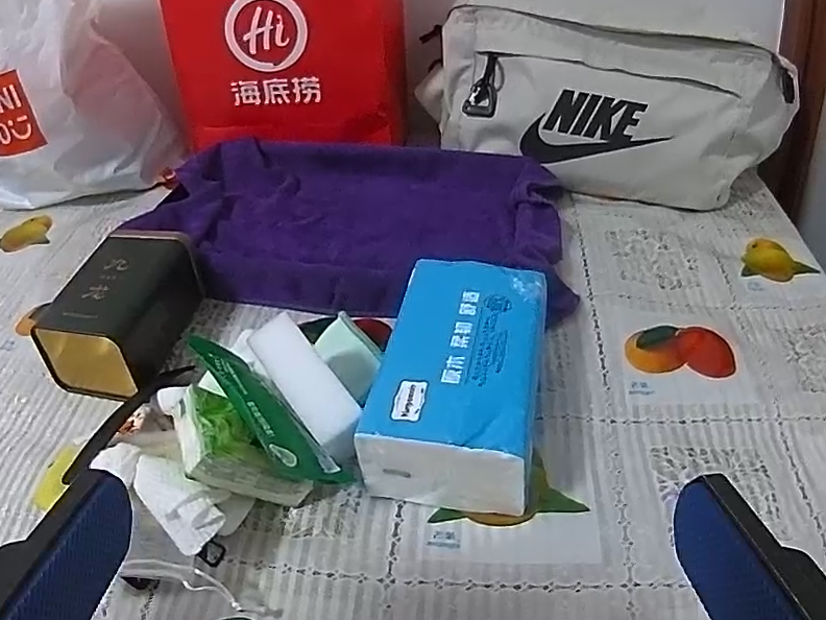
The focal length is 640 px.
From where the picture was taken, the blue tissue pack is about 34.0 centimeters away.
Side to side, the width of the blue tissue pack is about 9.0 centimeters.
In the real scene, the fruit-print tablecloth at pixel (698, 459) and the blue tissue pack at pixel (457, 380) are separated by 16.1 centimeters, point to point.
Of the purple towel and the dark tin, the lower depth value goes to the dark tin.
